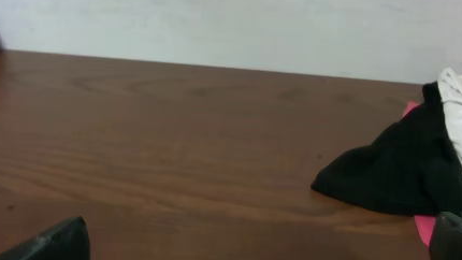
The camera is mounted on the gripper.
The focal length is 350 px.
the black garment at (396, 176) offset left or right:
143 millimeters right
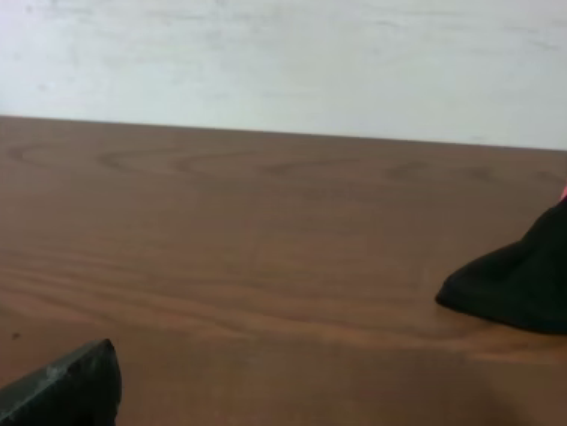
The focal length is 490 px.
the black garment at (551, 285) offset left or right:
141 millimeters right
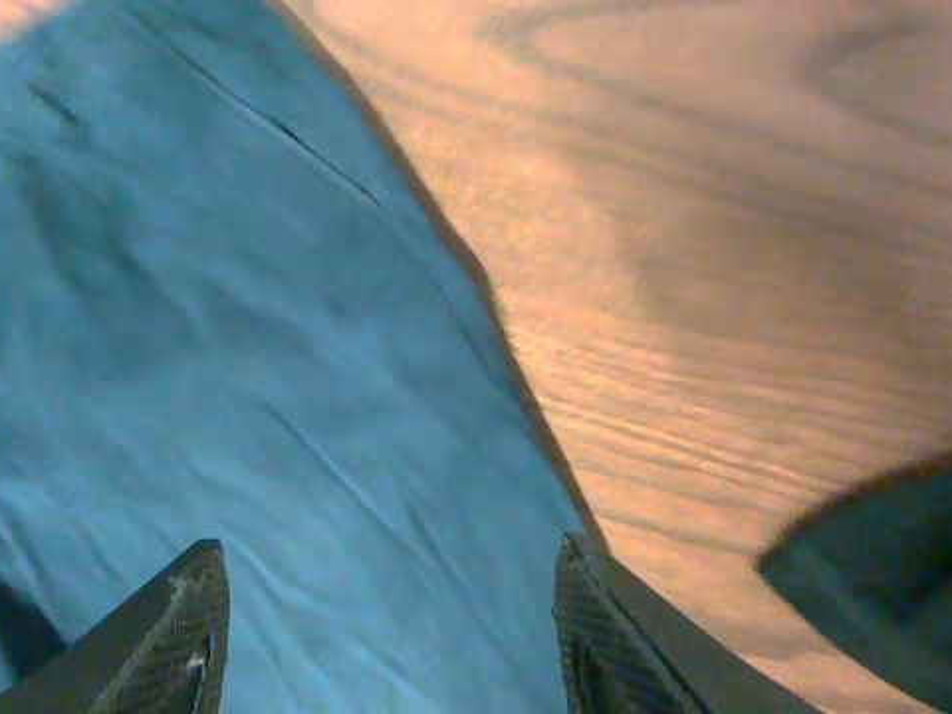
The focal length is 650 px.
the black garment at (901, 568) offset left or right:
190 millimeters right
